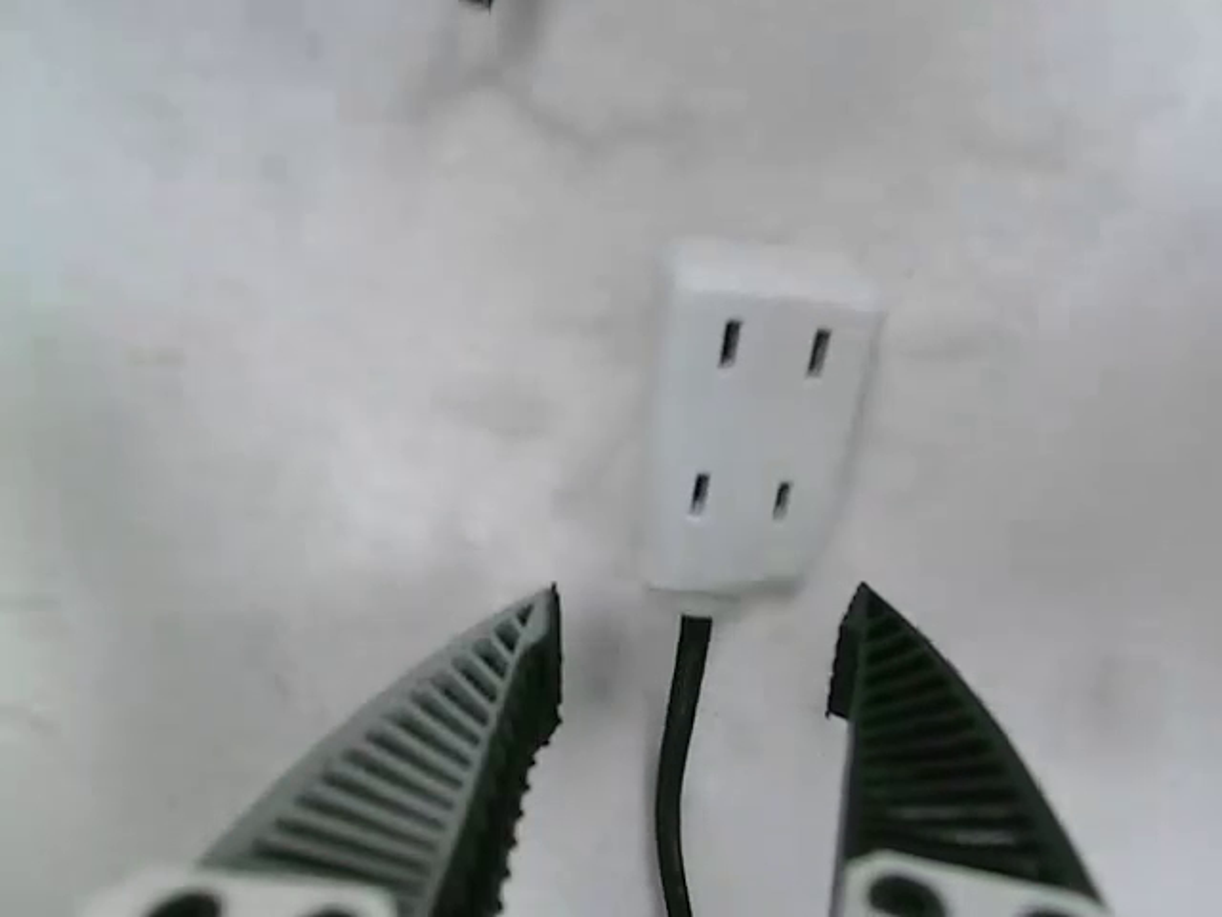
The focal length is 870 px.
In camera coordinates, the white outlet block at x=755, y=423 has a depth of 126 mm.
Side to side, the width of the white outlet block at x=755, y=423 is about 31 mm.
